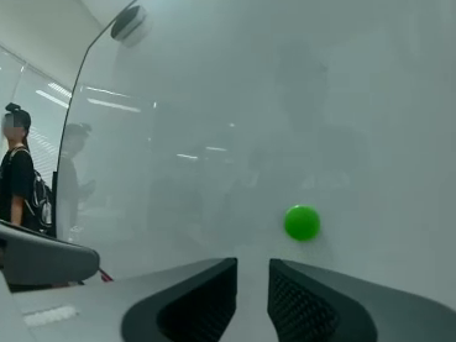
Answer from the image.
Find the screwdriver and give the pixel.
I can't tell, because I don't see any screwdriver.
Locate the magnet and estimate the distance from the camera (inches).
(303, 224), 5.9 inches
